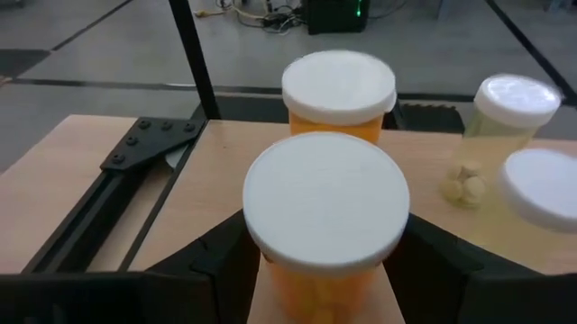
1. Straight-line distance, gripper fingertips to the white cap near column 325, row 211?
1.4 inches
